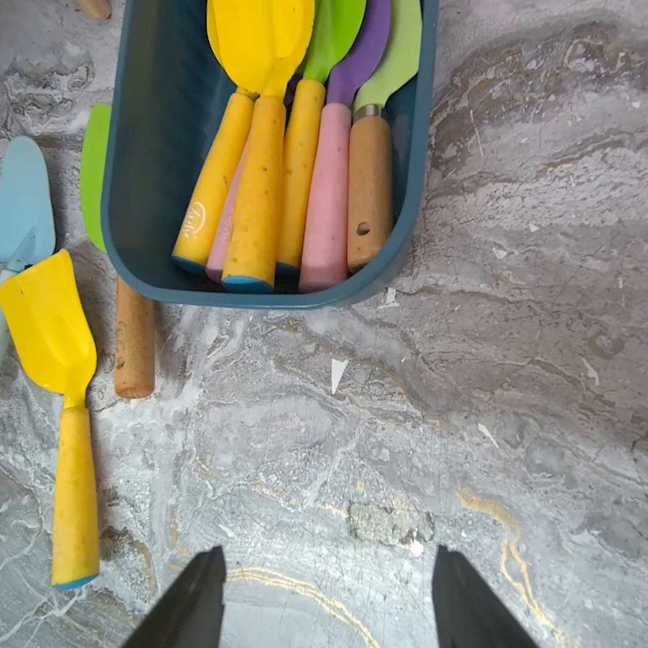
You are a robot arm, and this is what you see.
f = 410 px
**Would a camera move just long enough to touch the cork-brown handle located at (369, 170) be too short to touch the pale blue trowel? Return JSON.**
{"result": "yes"}

**If the robot visits the yellow handle located at (74, 514) first and then the cork-brown handle located at (369, 170), which way does it travel between them, right or left? Return JSON.**
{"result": "right"}

**Sliding the pale blue trowel straight sideways in the image until it meets the cork-brown handle located at (369, 170), which direction would it travel: left or right? Return JSON.**
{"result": "right"}

**Stretching a string straight from the camera to each, which of the cork-brown handle located at (369, 170) or the pale blue trowel needs less string? Return JSON.**
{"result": "the cork-brown handle"}

**For a grab at the centre of this view, which way would the grab be too far relative to the pale blue trowel, left or right? Return JSON.**
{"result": "right"}

**With y measured upward from the image's bottom edge, is the y of the shovel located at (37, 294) less than the y of the yellow handle located at (74, 514)? Return JSON.**
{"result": "no"}

